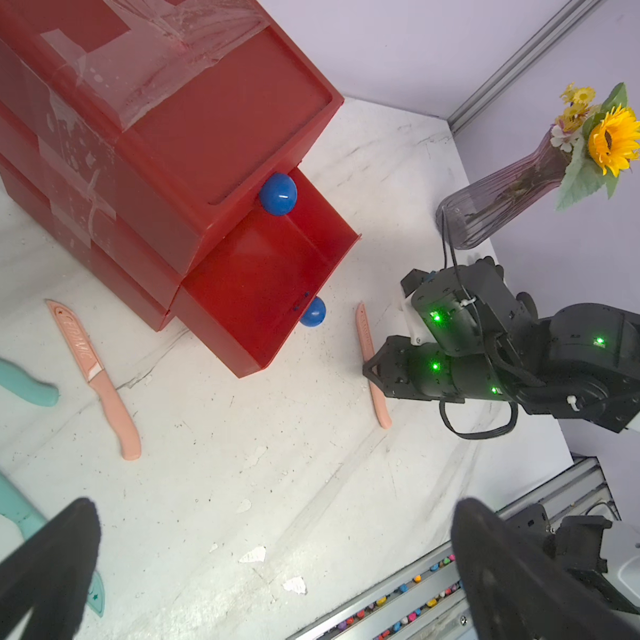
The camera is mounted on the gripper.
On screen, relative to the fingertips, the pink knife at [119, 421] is higher.
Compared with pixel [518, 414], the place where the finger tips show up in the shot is lower.
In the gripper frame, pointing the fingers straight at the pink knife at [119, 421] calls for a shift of 16 cm left and 16 cm down.
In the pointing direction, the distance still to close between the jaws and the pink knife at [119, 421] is 21 cm.
